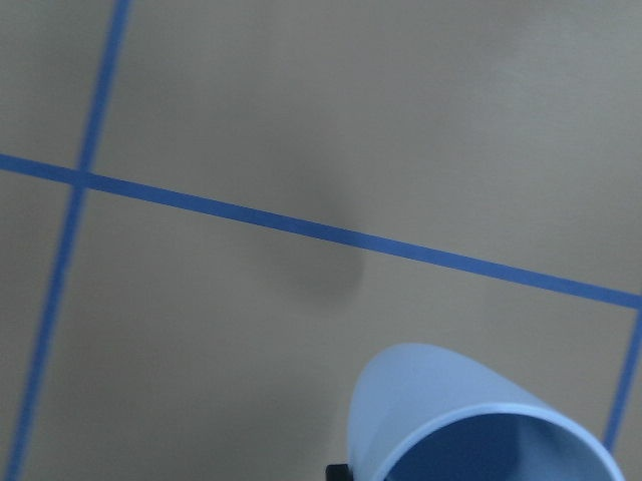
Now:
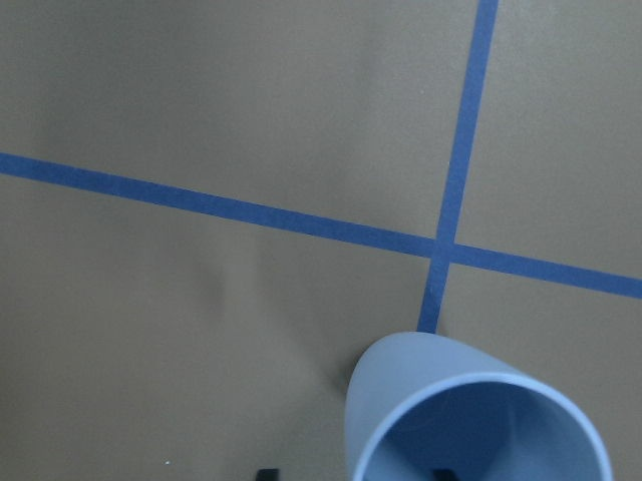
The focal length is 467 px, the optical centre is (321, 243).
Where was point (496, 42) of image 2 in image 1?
out of view
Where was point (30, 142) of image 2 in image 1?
[370, 224]
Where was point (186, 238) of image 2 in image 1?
[474, 293]
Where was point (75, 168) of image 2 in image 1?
[401, 243]
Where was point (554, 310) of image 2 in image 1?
out of view
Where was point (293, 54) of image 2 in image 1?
[555, 164]
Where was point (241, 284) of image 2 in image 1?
[511, 326]
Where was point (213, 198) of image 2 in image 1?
[494, 265]
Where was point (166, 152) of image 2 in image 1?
[463, 232]
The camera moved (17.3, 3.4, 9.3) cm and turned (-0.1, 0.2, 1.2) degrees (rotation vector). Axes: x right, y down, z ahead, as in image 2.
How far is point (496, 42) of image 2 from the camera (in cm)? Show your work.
Same point in image 1: out of view, so can't triangulate
Depth ≈ 23.4 cm
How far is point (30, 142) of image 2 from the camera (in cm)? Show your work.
Same point in image 1: (370, 224)
Lens distortion: small
With the camera's turn undone = (370, 224) rotated by (0.1, -0.2, -1.2) degrees = (368, 222)
Disparity in x = 368 - 30 = 338 px
Pixels from centre = 368 - 321 = 47 px
Depth = (focal length × move right - pixels from centre × move ahead) / disparity = (467 × 17.3 - 47 × 9.3) / 338 = (8079.1 - 437.1) / 338 = 7642 / 338 = 22.6 cm
